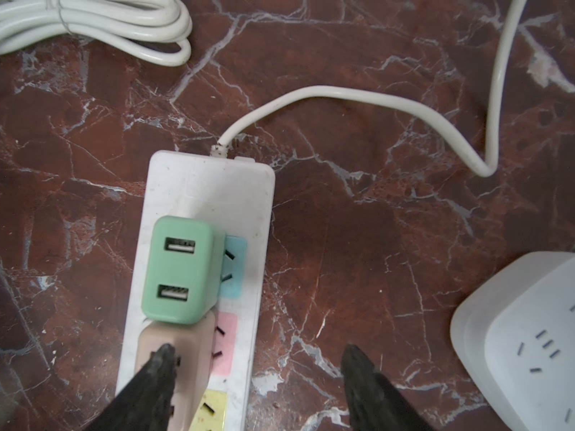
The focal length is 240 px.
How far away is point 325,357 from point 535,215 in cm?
17.8

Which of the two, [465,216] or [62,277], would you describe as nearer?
[62,277]

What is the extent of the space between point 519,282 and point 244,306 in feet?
0.553

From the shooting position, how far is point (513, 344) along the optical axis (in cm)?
15.9

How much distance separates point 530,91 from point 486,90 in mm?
32

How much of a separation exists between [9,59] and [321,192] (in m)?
0.258

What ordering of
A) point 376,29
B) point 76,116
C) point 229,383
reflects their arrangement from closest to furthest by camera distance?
1. point 229,383
2. point 76,116
3. point 376,29

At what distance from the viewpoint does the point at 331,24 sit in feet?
0.628

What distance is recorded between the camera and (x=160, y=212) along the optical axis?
138mm

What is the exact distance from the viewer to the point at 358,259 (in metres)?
0.182

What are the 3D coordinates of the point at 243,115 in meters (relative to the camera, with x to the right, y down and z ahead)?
(-0.034, -0.070, 0.179)

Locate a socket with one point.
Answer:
(548,343)

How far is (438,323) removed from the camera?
0.186 metres

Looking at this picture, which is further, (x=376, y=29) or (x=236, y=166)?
(x=376, y=29)

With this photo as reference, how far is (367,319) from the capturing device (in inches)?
7.10

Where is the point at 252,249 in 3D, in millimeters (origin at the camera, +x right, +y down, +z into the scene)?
(-22, 19, 144)

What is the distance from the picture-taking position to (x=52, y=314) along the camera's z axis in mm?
154

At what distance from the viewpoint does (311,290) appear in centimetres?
17.7
